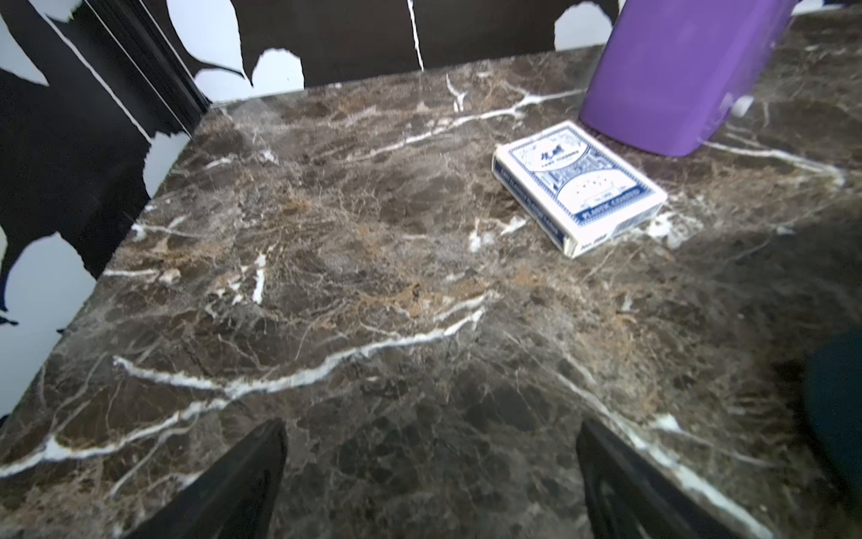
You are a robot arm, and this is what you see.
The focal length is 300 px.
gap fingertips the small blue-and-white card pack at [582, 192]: 16 cm
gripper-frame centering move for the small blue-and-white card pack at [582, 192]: 10 cm to the right; 4 cm up
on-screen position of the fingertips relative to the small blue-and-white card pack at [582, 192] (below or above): below
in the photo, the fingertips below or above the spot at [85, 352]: below
